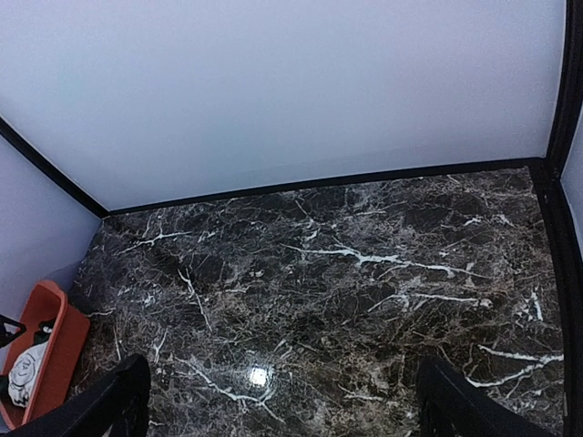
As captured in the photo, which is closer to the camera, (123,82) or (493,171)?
(493,171)

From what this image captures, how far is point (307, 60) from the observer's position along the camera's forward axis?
390mm

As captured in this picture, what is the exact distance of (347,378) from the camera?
355mm

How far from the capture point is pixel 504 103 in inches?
13.95

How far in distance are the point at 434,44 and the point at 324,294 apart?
37.4 cm

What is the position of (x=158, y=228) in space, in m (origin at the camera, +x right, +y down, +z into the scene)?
(-0.300, 0.023, 0.711)

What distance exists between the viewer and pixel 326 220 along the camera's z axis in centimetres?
51.0

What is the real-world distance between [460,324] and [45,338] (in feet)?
2.98

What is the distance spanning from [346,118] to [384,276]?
0.24 m

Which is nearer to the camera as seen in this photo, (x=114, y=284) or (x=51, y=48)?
(x=51, y=48)

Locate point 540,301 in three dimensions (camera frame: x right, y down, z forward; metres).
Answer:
(0.323, 0.104, 0.289)

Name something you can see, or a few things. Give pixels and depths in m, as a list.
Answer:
- bin [56,341]: 0.519 m

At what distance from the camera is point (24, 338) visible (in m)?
0.62

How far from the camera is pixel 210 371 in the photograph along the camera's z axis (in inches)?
17.34

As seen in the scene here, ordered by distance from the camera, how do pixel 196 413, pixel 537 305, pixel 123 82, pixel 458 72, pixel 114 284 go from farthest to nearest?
1. pixel 114 284
2. pixel 123 82
3. pixel 196 413
4. pixel 458 72
5. pixel 537 305

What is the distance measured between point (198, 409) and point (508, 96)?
657 mm

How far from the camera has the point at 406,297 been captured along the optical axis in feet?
1.25

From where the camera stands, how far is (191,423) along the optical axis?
399 mm
